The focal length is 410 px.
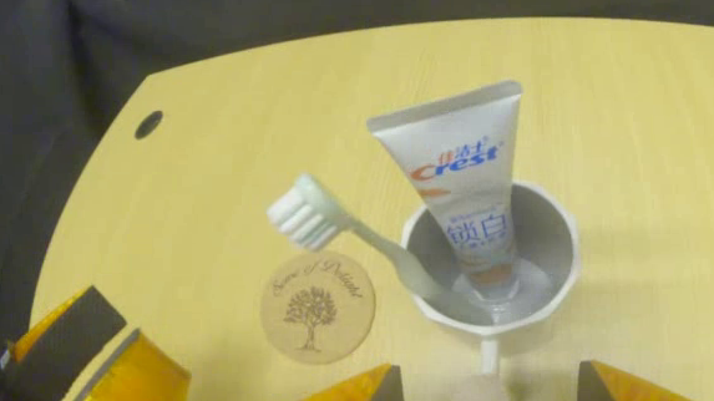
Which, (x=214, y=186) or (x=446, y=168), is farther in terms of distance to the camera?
(x=214, y=186)

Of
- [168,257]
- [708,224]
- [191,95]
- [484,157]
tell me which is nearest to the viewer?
[484,157]

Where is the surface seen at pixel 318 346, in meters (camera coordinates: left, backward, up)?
(0.032, -0.252, -0.108)

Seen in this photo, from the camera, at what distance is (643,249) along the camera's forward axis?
8.06 inches

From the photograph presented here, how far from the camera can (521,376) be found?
0.197 m

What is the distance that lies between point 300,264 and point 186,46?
1.948 feet

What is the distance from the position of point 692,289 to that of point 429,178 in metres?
0.198

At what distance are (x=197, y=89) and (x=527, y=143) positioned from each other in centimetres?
46.1

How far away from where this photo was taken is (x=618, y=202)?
230mm

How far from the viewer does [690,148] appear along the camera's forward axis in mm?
225

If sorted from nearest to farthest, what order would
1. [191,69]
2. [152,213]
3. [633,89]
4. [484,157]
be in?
[484,157]
[633,89]
[152,213]
[191,69]

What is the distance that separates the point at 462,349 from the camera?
22.0 cm

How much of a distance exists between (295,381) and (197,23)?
649mm

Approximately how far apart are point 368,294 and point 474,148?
17.1cm

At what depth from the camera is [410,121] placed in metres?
0.114

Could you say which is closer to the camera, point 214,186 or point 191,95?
point 214,186

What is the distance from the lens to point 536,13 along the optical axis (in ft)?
1.355

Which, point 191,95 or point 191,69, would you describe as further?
point 191,69

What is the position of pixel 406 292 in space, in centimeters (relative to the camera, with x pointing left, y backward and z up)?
(-3.0, -25.4, -6.8)

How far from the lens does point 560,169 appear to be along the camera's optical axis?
0.262 meters

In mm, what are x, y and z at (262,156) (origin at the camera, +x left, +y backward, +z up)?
(94, -379, 46)

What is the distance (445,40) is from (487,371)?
386 mm

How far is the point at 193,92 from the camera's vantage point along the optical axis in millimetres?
525
